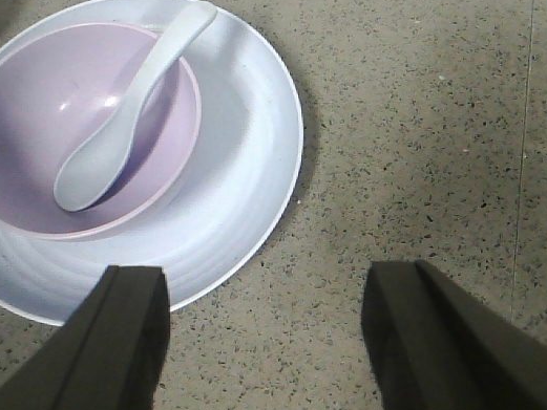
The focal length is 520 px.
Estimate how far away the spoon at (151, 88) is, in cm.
31.1
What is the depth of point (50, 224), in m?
0.289
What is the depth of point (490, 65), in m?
0.358
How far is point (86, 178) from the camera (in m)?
0.319
